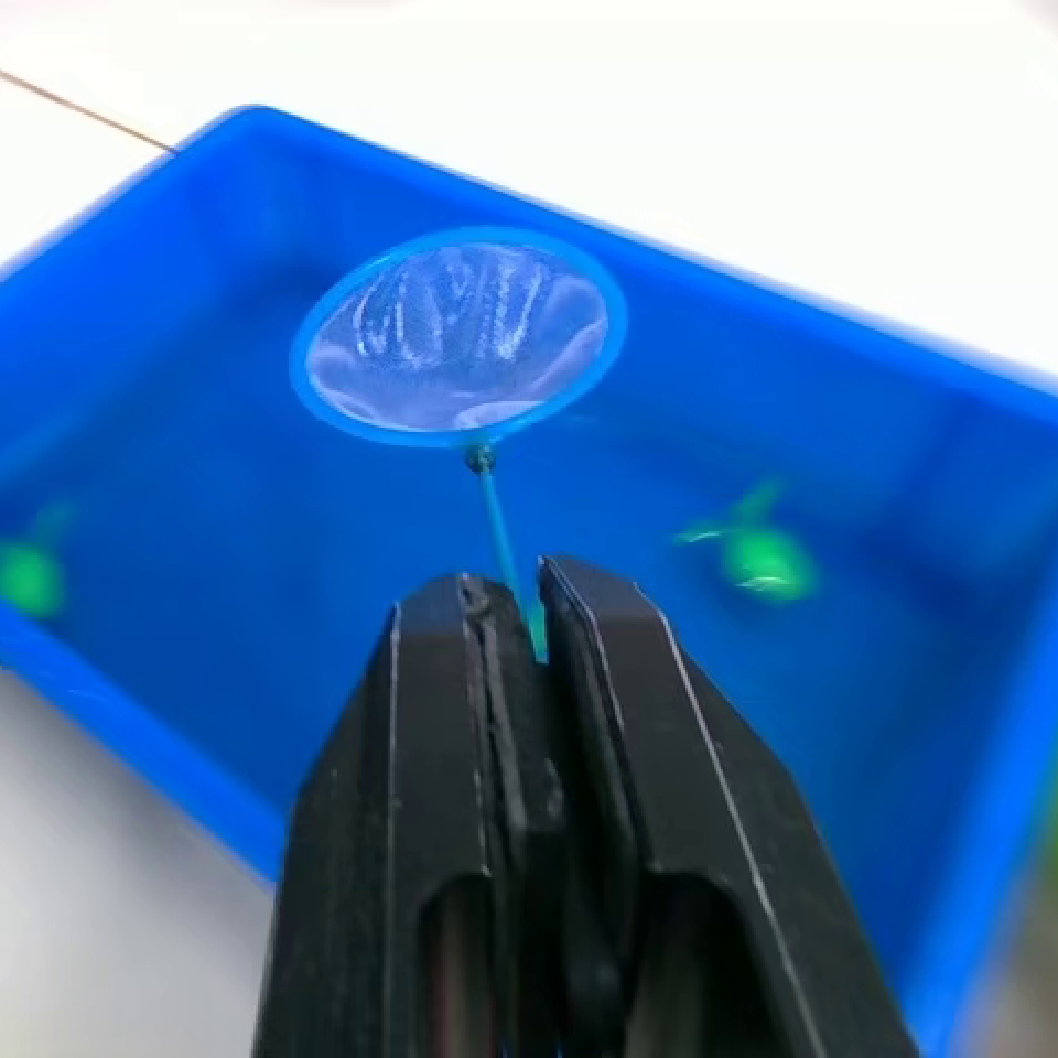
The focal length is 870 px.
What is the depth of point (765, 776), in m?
0.06
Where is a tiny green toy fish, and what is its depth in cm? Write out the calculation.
Position in the image: (765, 563)
Edges: (730, 518), (778, 600)
Span in the image = sqrt((778 - 730)^2 + (600 - 518)^2) = 95 px
Real span ≈ 2.6 cm
Distance = focal length * real span / span in the image = 870 * 2.6 / 95 = 23.8 cm
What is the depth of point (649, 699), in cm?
6.5
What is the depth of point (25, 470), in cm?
27.0
